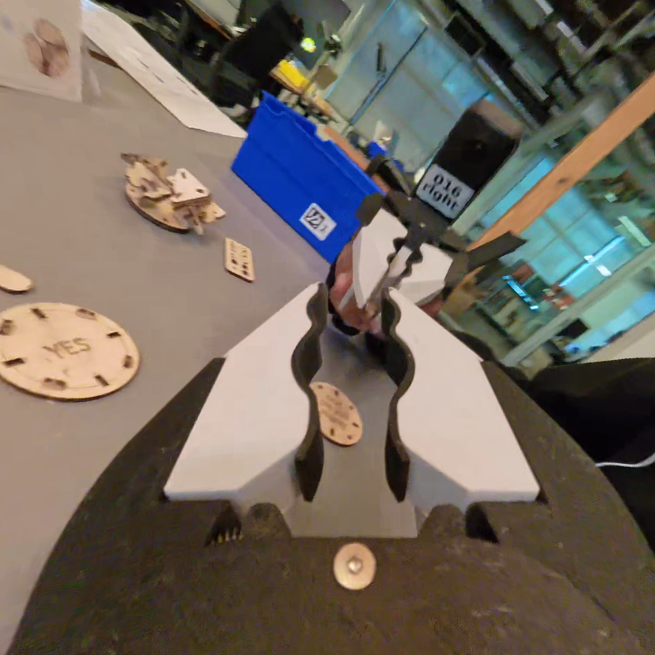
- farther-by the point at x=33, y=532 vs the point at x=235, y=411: 3.7 centimeters
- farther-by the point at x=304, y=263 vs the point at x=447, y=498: 36.3 centimeters
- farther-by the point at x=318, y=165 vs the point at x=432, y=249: 19.8 centimeters
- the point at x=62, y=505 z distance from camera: 12.8 centimeters
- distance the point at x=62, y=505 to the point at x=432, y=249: 22.8 centimeters
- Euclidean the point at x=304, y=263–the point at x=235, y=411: 35.8 centimeters
